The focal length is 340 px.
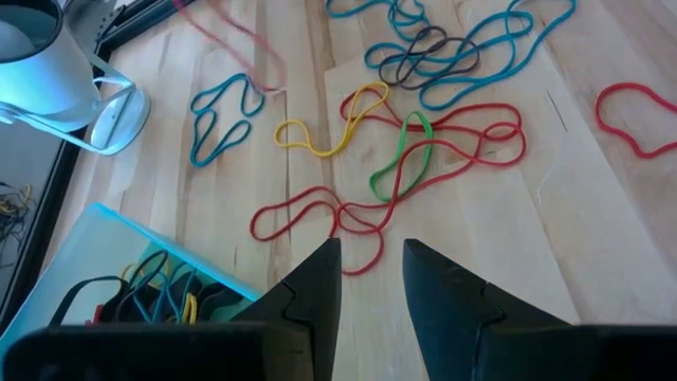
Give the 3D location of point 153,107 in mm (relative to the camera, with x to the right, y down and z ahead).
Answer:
(-252, -116, 457)

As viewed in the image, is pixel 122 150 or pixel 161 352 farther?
pixel 122 150

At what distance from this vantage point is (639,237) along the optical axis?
0.593 feet

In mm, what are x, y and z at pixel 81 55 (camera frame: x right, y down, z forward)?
(-288, -153, 376)

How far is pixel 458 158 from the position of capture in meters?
0.24

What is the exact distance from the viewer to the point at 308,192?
0.29 m

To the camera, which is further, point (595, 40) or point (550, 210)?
point (595, 40)

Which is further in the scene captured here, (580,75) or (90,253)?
(90,253)

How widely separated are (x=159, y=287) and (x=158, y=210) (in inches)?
3.89

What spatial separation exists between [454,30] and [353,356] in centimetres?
26.9

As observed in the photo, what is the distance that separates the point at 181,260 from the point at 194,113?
189 millimetres

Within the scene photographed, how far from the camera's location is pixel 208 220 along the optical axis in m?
0.33

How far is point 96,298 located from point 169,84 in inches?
11.37

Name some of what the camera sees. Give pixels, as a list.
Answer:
- red band [318, 202]

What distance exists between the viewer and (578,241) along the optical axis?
0.629 ft

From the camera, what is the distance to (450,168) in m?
0.24

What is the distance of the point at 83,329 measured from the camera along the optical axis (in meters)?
0.04

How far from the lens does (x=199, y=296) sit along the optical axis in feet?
0.86
